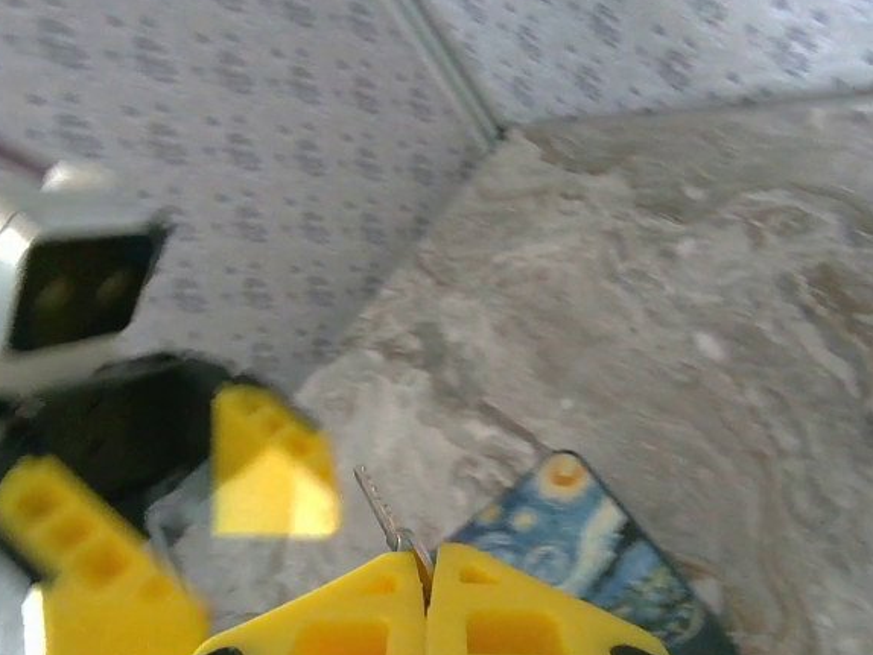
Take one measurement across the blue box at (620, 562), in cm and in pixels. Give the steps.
True span ≈ 13.1 cm
Endpoints: (505, 492), (719, 623)
Span in the image = √((719 − 505)² + (623 − 492)²) = 251 px
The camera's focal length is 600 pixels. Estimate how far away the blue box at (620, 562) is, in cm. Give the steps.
Depth = focal length × true span / span in the image = 600 × 13.1 / 251 = 31.3 cm
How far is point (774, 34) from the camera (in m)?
0.517
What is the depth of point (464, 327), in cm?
62.5
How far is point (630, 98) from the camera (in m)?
0.684
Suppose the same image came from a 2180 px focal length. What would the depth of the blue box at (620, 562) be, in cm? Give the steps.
Depth = focal length × true span / span in the image = 2180 × 13.1 / 251 = 113.8 cm
